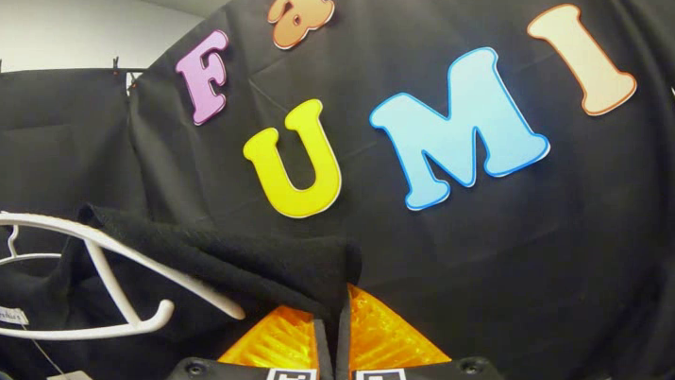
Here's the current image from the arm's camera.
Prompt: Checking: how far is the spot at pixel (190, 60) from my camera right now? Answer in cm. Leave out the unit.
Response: 95.5

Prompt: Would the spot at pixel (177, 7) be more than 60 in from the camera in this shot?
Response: yes

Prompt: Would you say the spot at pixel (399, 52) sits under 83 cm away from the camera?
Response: yes

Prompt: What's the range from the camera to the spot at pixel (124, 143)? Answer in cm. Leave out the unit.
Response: 99.8

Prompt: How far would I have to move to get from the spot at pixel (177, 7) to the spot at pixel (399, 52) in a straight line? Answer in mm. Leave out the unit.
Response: 2763

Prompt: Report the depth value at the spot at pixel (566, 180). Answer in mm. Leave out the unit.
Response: 496

